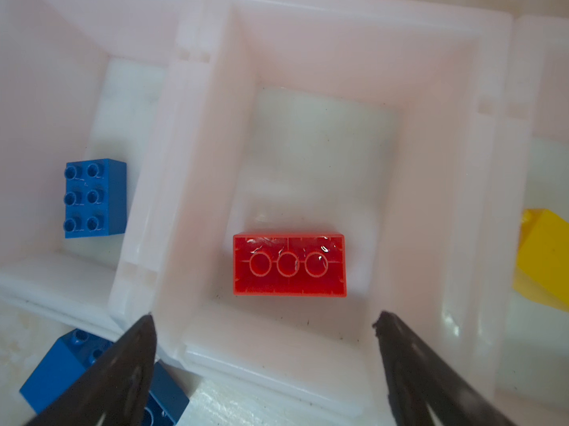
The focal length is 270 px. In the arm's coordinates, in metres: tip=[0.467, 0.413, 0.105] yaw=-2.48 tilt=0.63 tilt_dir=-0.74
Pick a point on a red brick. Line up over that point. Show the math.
Red brick: at (289, 265)
Going straight down, the gripper lands at: (276, 294)
Gap right in the picture ≈ 0.007 m
Gap up in the picture ≈ 0.015 m
Picture right, in the arm's axes = (cos(yaw), sin(yaw)) = (cos(-2.48), sin(-2.48)) = (-0.789, -0.614)
Picture up, in the arm's axes = (-sin(yaw), cos(yaw)) = (0.614, -0.789)
Move = gap right × picture right + gap up × picture up = 0.007 × (-0.789, -0.614) + 0.015 × (0.614, -0.789) = (0.004, -0.016) m
Goal = tip + move = (0.467, 0.413) + (0.004, -0.016) = (0.471, 0.397) m
Length of the move = √(0.004² + (-0.016)²) = 0.016 m
Lined up before the move (within 0.02 m)? 0.016 < 0.02, so yes
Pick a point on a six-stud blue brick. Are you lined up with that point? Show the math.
Six-stud blue brick: at (96, 197)
Going straight down, the gripper lands at: (276, 294)
Gap right in the picture ≈ -0.117 m
Gap up in the picture ≈ 0.052 m
Picture right, in the arm's axes = (cos(yaw), sin(yaw)) = (cos(-2.48), sin(-2.48)) = (-0.789, -0.614)
Picture up, in the arm's axes = (-sin(yaw), cos(yaw)) = (0.614, -0.789)
Move = gap right × picture right + gap up × picture up = -0.117 × (-0.789, -0.614) + 0.052 × (0.614, -0.789) = (0.124, 0.031) m
Goal = tip + move = (0.467, 0.413) + (0.124, 0.031) = (0.591, 0.444) m
Length of the move = √(0.124² + 0.031²) = 0.128 m
Lined up (within 0.02 m)? 0.128 ≥ 0.02, so no
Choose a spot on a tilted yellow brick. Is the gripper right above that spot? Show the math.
Tilted yellow brick: at (567, 263)
Going straight down, the gripper lands at: (276, 294)
Gap right in the picture ≈ 0.141 m
Gap up in the picture ≈ 0.020 m
Picture right, in the arm's axes = (cos(yaw), sin(yaw)) = (cos(-2.48), sin(-2.48)) = (-0.789, -0.614)
Picture up, in the arm's axes = (-sin(yaw), cos(yaw)) = (0.614, -0.789)
Move = gap right × picture right + gap up × picture up = 0.141 × (-0.789, -0.614) + 0.020 × (0.614, -0.789) = (-0.099, -0.102) m
Goal = tip + move = (0.467, 0.413) + (-0.099, -0.102) = (0.368, 0.311) m
Length of the move = √((-0.099)² + (-0.102)²) = 0.142 m
Lined up (within 0.02 m)? 0.142 ≥ 0.02, so no
